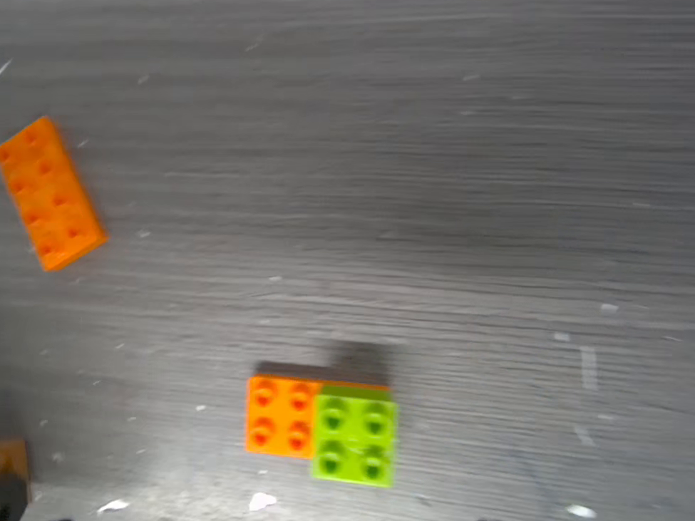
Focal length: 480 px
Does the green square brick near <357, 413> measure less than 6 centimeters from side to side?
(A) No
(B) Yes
(B)
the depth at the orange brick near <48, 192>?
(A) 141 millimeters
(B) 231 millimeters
(B)
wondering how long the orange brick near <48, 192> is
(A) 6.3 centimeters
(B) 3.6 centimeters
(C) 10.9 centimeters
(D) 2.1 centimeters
(A)
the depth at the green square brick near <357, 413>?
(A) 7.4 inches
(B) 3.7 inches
(A)
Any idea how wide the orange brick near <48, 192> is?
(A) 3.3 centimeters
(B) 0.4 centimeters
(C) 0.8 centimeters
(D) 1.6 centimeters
(A)
